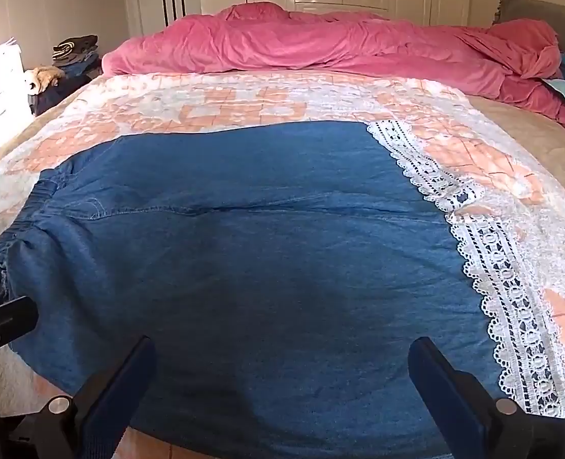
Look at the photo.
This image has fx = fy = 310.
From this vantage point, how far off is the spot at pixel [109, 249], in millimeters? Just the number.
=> 225
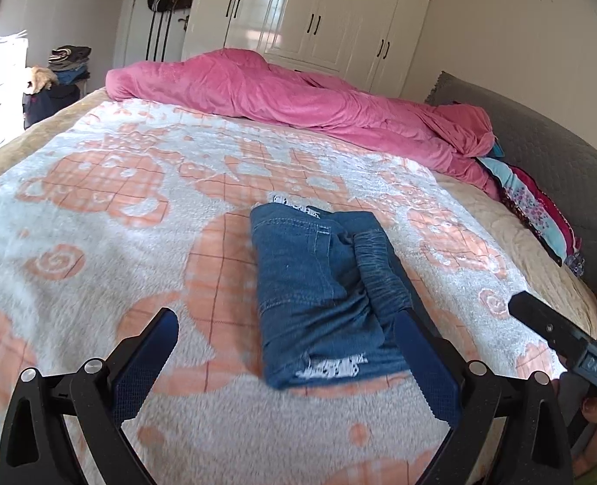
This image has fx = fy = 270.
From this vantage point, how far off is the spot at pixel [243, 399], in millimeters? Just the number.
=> 162
